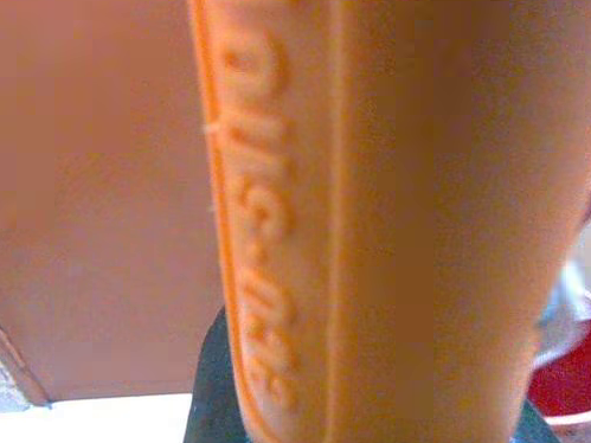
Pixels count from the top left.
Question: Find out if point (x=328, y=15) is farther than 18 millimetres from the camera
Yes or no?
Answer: Yes.

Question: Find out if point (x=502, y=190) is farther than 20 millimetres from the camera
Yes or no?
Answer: Yes.

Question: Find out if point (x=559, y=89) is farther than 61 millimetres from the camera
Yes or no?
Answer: No.

